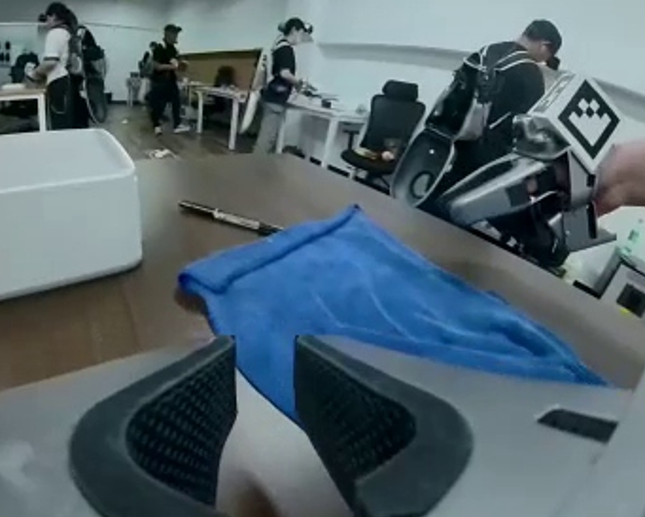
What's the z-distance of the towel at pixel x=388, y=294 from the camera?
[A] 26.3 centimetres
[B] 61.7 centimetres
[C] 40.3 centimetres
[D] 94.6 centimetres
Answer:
[A]
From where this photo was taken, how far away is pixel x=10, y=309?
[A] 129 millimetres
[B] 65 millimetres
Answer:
[A]
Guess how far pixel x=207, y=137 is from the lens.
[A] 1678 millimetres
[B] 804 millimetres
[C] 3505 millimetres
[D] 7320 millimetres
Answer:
[C]
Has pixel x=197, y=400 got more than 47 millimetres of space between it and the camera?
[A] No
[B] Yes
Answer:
[B]
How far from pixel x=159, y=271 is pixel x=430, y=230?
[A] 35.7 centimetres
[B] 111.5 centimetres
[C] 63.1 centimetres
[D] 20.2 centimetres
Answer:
[A]
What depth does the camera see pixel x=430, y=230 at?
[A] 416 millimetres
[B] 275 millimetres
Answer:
[A]
